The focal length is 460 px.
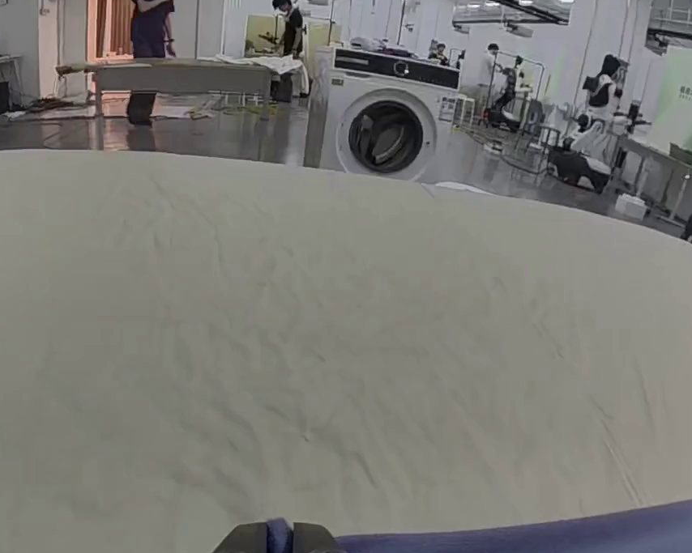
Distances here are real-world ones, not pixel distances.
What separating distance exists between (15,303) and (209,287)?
0.20 m

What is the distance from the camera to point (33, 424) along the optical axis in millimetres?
246

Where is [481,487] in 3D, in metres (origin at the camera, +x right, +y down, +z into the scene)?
(0.096, 0.140, 0.284)

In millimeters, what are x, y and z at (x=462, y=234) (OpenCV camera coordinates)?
(186, -69, 722)

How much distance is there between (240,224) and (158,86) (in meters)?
1.43

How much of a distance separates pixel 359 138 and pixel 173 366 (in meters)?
1.92

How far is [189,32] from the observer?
570.2 cm

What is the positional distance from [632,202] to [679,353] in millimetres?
4449

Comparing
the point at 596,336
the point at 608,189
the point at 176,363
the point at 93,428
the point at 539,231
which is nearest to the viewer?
the point at 93,428

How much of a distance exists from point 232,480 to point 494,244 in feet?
1.89

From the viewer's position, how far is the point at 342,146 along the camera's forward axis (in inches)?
80.05

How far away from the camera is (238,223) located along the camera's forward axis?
23.62 inches

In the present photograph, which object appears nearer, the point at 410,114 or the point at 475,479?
the point at 475,479

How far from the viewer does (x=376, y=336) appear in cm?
41.8

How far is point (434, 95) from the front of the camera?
1.98 metres

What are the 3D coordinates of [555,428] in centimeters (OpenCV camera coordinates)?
(17.9, 12.2, 34.8)

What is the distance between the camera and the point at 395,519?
0.25m

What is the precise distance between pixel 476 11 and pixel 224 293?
8.60 metres

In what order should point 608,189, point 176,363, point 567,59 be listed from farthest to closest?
point 567,59
point 608,189
point 176,363

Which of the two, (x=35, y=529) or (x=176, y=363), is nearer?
(x=35, y=529)

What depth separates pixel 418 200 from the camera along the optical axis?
0.84 meters

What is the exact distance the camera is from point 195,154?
3229 millimetres

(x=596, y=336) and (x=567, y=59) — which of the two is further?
(x=567, y=59)
